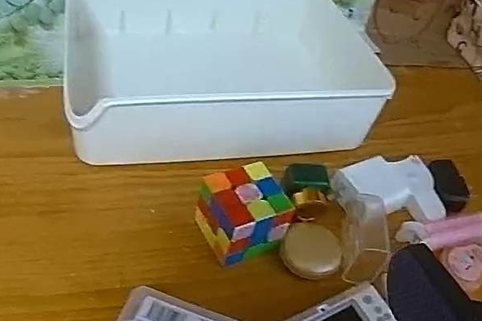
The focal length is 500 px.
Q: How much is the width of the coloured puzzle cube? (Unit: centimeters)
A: About 7.1 cm.
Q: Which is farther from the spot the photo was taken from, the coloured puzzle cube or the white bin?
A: I'd go with the white bin.
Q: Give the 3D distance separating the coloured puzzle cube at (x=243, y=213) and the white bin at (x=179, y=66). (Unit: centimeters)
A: Just about 26.6 cm.
